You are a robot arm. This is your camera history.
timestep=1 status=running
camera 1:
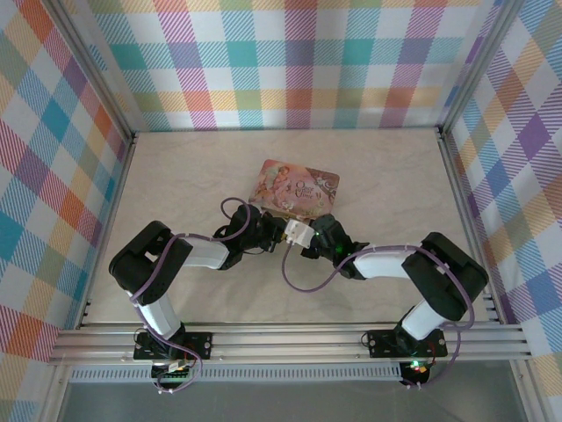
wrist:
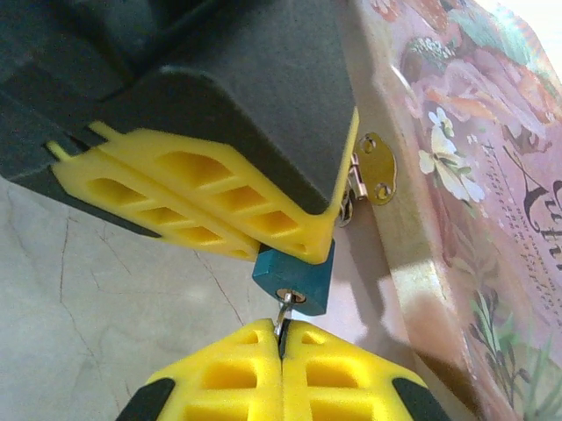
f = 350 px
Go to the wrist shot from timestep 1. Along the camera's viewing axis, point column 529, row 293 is 11 cm out.
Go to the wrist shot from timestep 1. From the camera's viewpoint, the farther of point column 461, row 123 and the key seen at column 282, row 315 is point column 461, row 123.
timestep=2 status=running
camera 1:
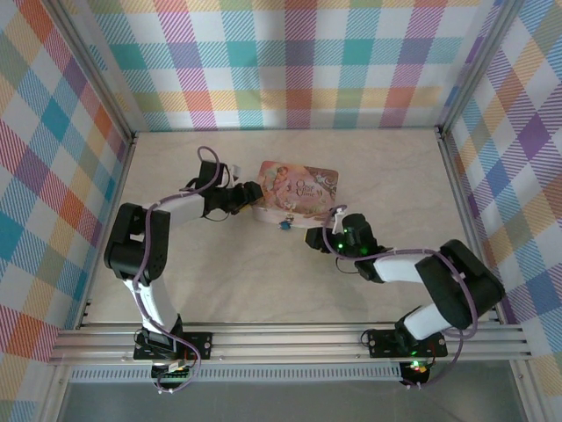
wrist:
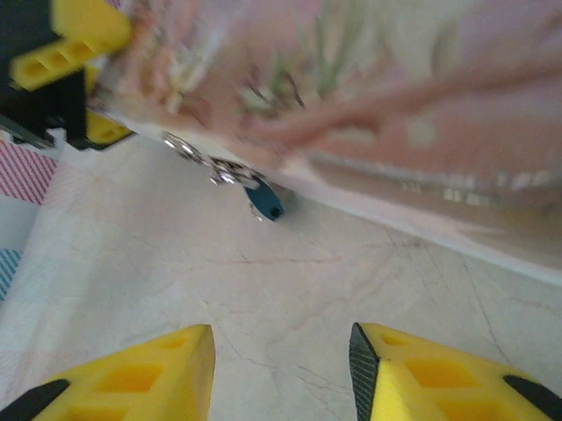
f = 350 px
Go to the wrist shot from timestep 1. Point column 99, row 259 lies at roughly 13 cm from the camera.
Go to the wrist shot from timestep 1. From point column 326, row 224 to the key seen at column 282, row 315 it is 3 cm.
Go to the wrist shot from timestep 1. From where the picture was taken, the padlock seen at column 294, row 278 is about 8 cm away.
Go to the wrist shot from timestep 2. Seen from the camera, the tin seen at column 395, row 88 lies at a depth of 6 cm.
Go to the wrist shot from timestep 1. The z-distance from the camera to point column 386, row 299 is 10 cm.
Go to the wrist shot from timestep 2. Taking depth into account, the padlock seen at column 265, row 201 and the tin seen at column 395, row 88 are 12 cm apart.
